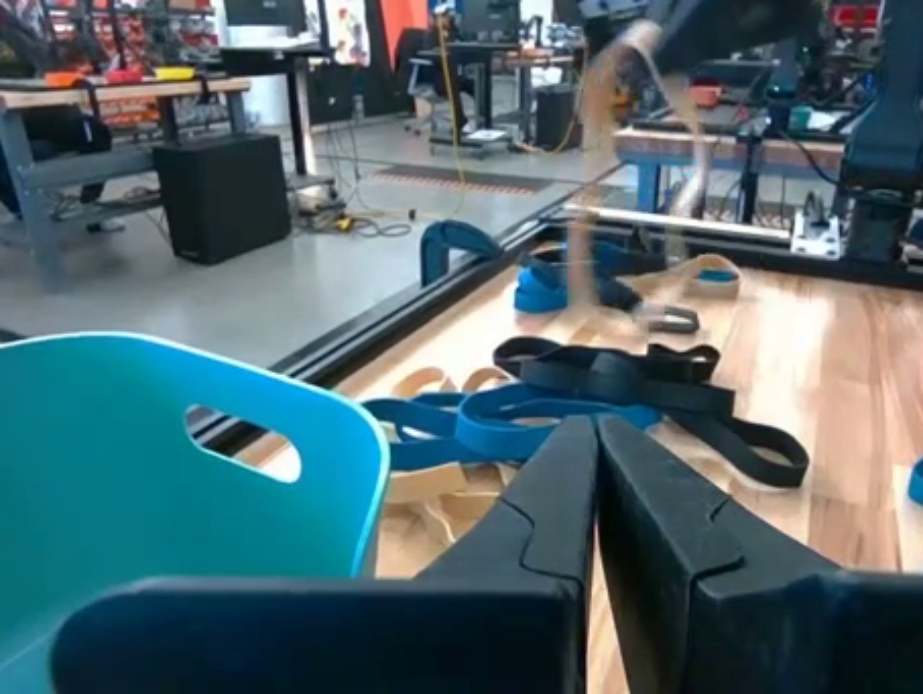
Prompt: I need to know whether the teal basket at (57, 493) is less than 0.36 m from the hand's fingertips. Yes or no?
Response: Yes

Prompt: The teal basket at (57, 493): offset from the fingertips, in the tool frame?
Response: Left 0.206 m; down 0.096 m; forward 0.130 m

